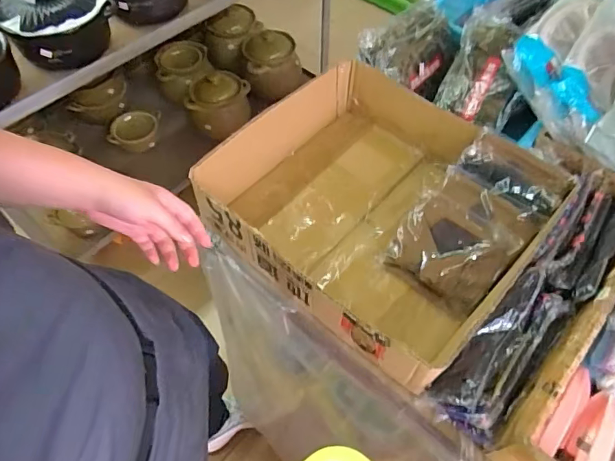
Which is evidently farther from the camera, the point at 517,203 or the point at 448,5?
the point at 448,5

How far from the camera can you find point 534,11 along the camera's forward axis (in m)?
1.000

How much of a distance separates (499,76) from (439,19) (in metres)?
0.219

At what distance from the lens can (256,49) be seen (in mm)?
1771

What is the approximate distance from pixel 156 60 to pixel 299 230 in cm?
130.7

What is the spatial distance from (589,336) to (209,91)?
145.2 cm

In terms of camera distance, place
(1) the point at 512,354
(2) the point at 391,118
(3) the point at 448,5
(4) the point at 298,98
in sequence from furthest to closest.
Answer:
(3) the point at 448,5 > (2) the point at 391,118 > (4) the point at 298,98 > (1) the point at 512,354

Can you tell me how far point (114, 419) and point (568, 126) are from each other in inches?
31.84

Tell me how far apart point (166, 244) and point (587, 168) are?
0.716 metres

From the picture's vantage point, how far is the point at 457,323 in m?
0.719

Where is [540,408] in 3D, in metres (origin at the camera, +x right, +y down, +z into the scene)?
(0.287, 0.220, 0.546)

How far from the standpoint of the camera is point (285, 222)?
0.833 m

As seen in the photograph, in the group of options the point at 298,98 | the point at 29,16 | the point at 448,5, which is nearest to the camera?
the point at 298,98

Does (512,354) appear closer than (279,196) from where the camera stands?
Yes

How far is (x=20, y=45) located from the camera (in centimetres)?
106.3

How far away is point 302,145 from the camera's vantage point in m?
0.915

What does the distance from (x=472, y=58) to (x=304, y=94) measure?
362 millimetres

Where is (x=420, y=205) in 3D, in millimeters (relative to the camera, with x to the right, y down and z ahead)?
(191, -43, 748)

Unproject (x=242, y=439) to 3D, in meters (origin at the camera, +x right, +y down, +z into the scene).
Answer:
(-0.190, 0.615, 1.313)

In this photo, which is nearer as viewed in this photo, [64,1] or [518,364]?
[518,364]

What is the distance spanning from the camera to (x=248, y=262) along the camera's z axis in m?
0.757

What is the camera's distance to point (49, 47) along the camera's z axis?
1.055 meters

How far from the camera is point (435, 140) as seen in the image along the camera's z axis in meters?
0.869
